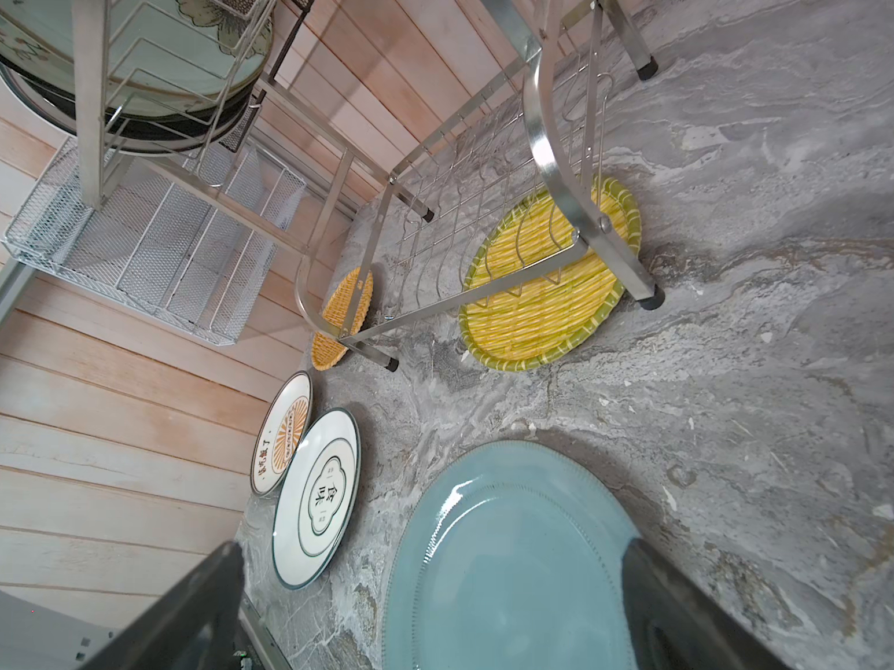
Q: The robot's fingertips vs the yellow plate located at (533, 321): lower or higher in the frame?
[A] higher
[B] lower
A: [B] lower
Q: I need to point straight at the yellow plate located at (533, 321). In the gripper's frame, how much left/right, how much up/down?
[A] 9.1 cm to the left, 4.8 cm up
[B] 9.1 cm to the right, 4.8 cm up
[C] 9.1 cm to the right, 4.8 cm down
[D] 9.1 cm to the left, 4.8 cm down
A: [C] 9.1 cm to the right, 4.8 cm down
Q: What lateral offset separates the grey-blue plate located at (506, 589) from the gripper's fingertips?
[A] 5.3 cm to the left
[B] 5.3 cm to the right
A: [B] 5.3 cm to the right
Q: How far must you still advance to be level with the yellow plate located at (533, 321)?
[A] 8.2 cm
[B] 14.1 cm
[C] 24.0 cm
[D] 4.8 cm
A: [C] 24.0 cm
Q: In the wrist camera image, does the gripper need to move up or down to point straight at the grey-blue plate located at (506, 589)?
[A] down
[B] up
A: [A] down
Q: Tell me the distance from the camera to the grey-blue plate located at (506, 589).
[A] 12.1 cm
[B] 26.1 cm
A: [B] 26.1 cm
